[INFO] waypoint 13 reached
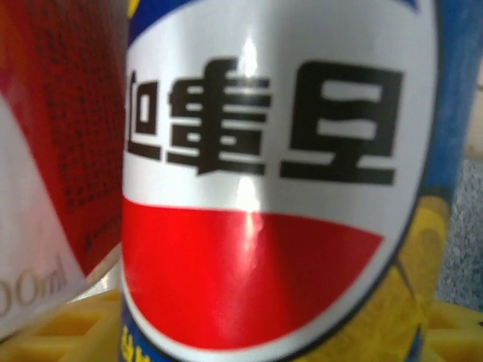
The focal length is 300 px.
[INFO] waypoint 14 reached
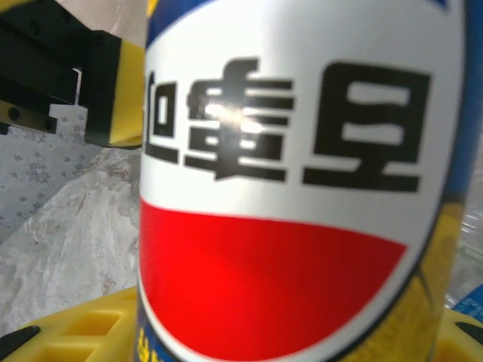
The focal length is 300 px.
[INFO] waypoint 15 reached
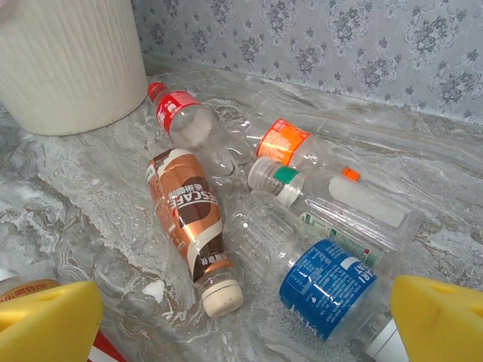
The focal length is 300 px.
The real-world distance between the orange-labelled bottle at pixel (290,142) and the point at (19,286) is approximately 272 mm.
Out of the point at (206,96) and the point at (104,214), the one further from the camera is the point at (206,96).
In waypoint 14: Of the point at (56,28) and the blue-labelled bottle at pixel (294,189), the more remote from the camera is the point at (56,28).
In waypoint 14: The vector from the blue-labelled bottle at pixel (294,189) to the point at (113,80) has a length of 145 mm.
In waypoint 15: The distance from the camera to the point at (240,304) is 241 mm.
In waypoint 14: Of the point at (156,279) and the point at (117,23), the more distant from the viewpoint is the point at (117,23).
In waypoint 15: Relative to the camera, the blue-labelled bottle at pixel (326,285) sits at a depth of 199 mm.
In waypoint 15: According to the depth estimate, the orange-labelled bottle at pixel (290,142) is 327 mm from the camera.
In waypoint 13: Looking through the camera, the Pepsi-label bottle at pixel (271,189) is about 39 mm away.
